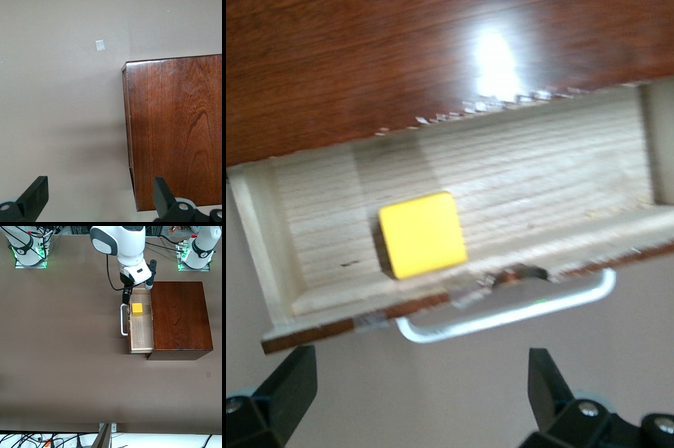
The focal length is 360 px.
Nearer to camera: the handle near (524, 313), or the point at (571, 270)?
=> The point at (571, 270)
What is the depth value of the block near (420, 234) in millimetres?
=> 235 mm
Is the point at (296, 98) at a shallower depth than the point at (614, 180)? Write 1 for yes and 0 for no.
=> 1
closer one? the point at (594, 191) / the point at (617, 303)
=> The point at (594, 191)
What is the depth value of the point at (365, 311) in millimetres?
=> 221 mm
